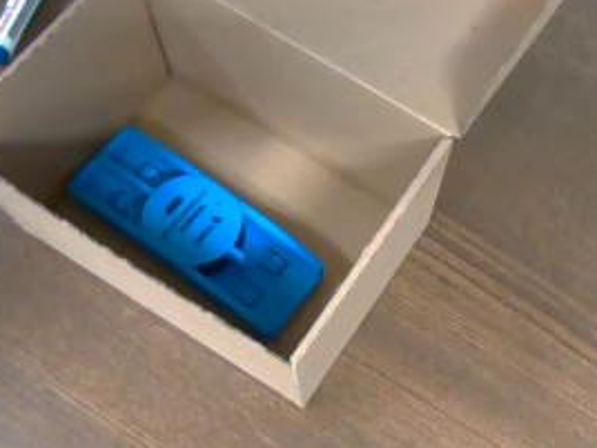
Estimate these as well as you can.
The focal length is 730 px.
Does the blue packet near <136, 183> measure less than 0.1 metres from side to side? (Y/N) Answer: Y
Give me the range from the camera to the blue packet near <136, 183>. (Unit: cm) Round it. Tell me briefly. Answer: From where the picture was taken, the blue packet near <136, 183> is about 40 centimetres away.
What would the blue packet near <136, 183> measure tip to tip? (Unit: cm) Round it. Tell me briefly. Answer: In real life, the blue packet near <136, 183> is about 15 centimetres long.
